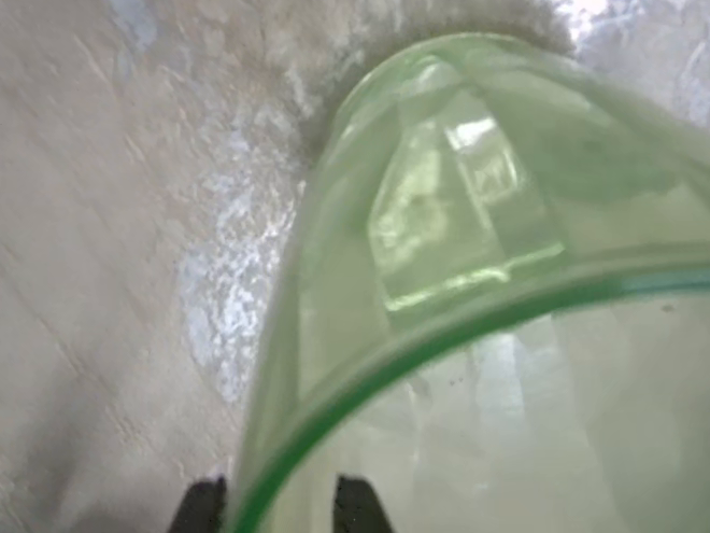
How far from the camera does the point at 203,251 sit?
16.2 centimetres

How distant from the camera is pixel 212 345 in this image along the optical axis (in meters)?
0.176

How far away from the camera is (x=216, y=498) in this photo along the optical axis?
0.306ft

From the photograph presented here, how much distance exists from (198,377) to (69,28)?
85 mm

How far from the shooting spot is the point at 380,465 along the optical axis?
15.6cm

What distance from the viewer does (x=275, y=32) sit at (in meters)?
0.136

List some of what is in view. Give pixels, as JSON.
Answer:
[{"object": "yellow-green tumbler", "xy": [656, 377]}]

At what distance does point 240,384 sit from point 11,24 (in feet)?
0.313

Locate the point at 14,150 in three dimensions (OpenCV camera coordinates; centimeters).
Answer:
(-7.3, -2.3, 14.7)

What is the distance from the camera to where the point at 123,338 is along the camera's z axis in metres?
0.174

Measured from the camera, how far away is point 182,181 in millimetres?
153

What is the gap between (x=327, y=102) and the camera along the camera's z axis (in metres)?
0.145

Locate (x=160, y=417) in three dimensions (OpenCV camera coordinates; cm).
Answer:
(-4.9, 3.4, 18.7)
